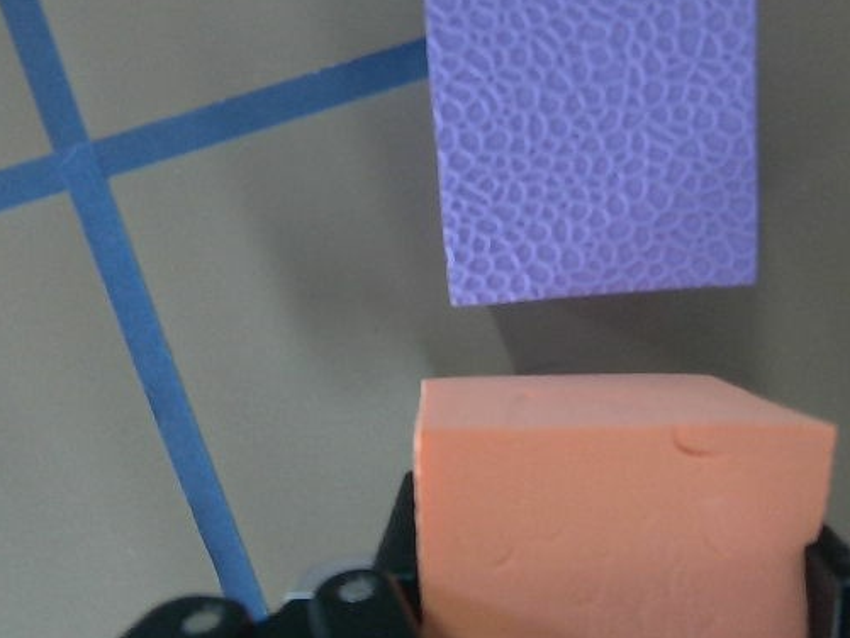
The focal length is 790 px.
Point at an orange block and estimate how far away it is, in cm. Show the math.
Location: (616, 523)
Edges: (419, 548), (803, 548)
Size in pixels = 803 − 419 = 384 px
True size ≈ 5.9 cm
Depth = focal length × true size ÷ size in pixels = 790 × 5.9 ÷ 384 = 12.1 cm
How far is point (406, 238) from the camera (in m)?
0.205
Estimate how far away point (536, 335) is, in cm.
20.9
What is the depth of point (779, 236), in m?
0.207
